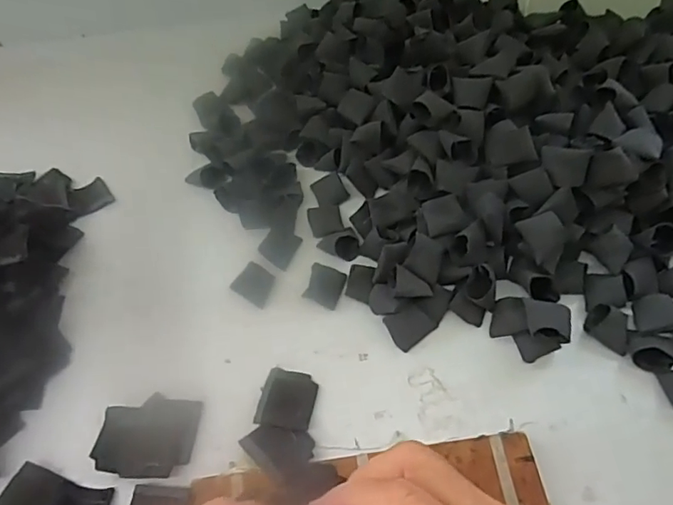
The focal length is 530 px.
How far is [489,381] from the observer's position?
470mm

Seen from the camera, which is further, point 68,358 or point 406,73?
point 406,73

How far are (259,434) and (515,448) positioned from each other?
0.691ft

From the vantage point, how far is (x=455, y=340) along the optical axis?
49.8 cm

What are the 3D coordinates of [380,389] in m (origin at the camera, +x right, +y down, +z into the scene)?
(0.039, 0.122, 0.473)

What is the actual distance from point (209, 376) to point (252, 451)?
8.4 centimetres

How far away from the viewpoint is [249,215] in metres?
0.596

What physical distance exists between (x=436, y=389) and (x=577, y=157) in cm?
25.7

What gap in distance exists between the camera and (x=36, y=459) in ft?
1.472

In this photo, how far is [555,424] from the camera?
0.446 m

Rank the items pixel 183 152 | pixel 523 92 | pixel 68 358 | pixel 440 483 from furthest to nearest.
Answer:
pixel 183 152, pixel 523 92, pixel 68 358, pixel 440 483

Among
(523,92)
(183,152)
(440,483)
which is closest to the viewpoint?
(440,483)

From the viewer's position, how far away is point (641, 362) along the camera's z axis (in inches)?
18.30

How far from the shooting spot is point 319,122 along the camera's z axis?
25.00 inches

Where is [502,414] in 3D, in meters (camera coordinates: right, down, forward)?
(0.141, 0.138, 0.448)

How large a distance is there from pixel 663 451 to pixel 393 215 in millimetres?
313

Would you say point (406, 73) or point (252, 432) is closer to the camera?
point (252, 432)

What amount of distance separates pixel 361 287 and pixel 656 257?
282 mm

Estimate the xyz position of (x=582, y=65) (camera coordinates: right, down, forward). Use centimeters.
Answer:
(29.8, -22.5, 63.8)

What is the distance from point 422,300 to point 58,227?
0.398m

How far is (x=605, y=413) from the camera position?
44.9cm

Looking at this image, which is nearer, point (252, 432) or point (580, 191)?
point (252, 432)

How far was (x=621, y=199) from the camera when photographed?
52.7cm
